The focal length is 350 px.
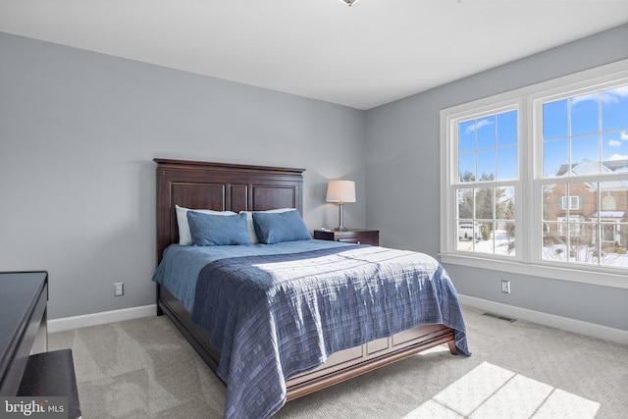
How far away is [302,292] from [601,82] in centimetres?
302

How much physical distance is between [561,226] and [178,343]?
137 inches

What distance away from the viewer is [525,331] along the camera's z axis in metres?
3.06

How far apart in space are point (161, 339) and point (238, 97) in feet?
8.68

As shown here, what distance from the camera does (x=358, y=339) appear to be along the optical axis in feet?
6.70

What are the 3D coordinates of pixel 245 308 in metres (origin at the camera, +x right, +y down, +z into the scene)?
(-0.34, 0.50, 1.76)

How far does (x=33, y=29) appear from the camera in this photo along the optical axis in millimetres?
2838

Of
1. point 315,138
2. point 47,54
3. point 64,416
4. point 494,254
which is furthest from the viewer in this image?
point 315,138

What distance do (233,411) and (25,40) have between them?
3.40 meters

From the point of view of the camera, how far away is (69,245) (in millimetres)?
3123

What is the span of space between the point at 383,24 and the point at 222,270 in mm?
2208

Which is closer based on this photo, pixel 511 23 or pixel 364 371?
pixel 364 371

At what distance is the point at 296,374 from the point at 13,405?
47.2 inches

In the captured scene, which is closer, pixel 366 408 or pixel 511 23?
pixel 366 408

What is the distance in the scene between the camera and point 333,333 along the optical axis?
194 cm

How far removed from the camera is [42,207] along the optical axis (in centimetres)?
301

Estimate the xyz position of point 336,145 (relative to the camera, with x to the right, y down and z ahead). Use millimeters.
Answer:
(307, -887, 4875)

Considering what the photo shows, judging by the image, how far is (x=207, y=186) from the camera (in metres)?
3.74

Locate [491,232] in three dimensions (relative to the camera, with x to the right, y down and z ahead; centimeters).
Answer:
(188, 24, 372)

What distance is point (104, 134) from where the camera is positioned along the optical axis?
3270mm

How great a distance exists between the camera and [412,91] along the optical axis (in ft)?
14.2

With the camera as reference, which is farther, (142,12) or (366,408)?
(142,12)

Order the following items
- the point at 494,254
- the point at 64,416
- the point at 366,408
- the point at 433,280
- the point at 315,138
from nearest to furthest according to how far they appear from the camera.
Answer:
the point at 64,416 < the point at 366,408 < the point at 433,280 < the point at 494,254 < the point at 315,138
